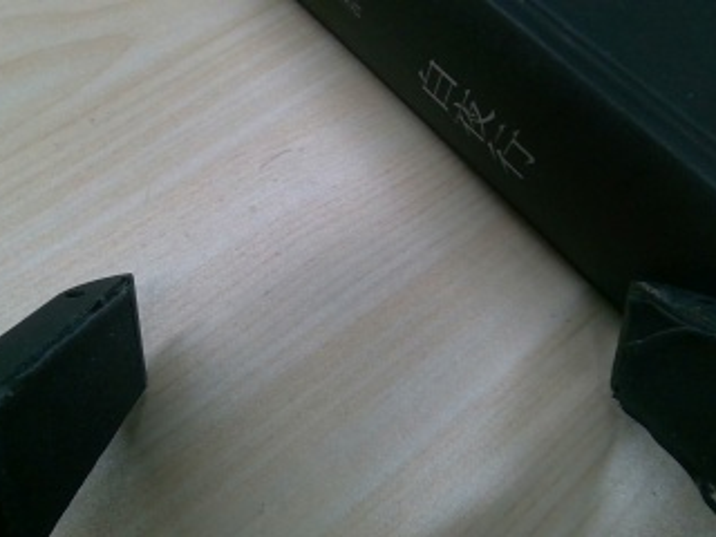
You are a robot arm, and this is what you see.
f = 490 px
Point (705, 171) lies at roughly 7.4 cm from the camera.
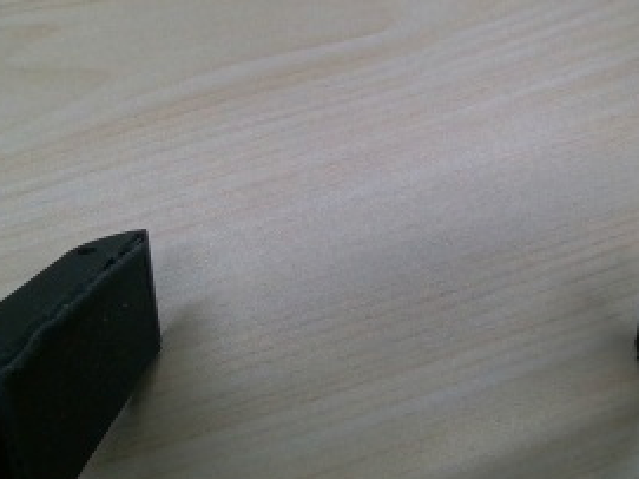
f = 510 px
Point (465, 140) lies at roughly 11.4 cm from the camera.
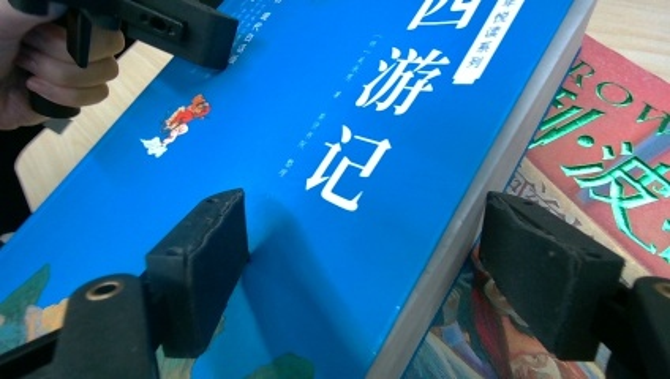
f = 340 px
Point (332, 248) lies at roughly 8.3 cm from the camera.
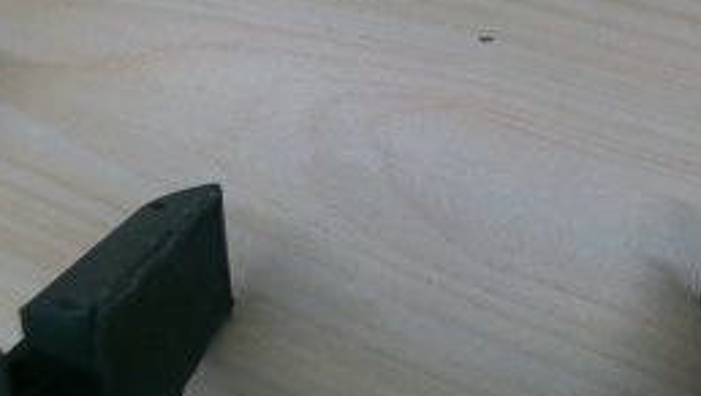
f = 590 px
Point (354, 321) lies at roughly 10.2 cm from the camera.
